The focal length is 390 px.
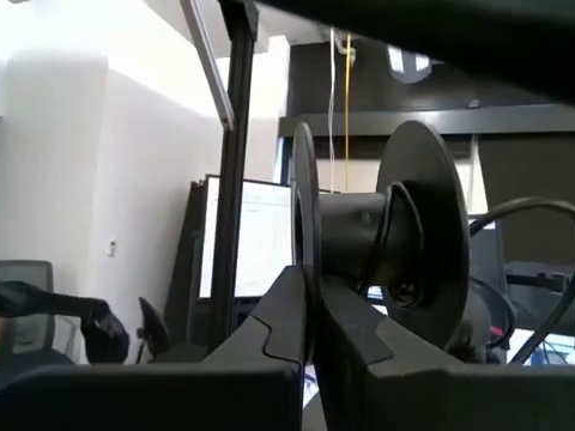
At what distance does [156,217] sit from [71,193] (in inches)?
24.95

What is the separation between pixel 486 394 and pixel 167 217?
322.2cm

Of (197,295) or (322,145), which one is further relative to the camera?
(322,145)

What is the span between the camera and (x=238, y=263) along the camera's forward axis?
287.0 centimetres

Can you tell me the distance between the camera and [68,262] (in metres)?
2.597

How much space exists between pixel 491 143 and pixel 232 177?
2898 millimetres

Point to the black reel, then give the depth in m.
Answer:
(382, 241), 0.133 m

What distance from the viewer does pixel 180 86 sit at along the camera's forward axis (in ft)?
10.410

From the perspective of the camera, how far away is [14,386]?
0.032 metres

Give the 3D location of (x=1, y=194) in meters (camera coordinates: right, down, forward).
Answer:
(-2.202, -0.161, 2.850)

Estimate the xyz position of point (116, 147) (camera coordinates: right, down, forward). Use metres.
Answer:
(-1.229, -0.486, 2.717)

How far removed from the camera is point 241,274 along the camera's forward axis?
9.450ft

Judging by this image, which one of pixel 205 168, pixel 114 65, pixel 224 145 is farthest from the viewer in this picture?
pixel 205 168

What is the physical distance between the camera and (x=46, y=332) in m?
2.381

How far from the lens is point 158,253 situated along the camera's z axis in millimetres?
3043

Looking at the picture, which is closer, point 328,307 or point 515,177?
point 328,307

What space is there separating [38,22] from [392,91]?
2875 mm

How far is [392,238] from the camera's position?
136 millimetres
